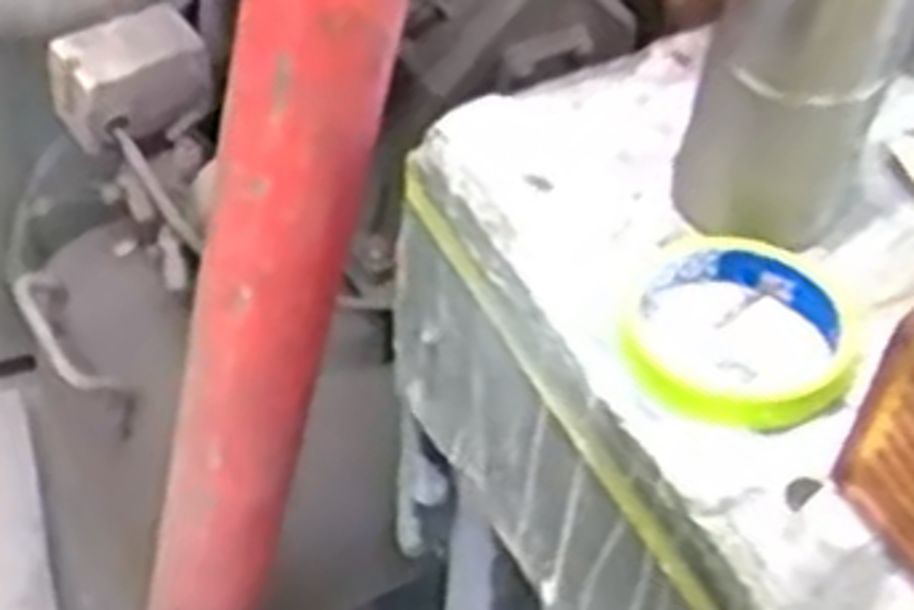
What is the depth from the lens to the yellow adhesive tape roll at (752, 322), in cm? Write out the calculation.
Opposite edges: (616, 332), (857, 332)
Real span across the line of sight: about 9.5 cm
Span in the image = 857 - 616 = 241 px
Focal length: about 1620 px
Distance from the camera = focal length * real span / span in the image = 1620 * 9.5 / 241 = 63.9 cm
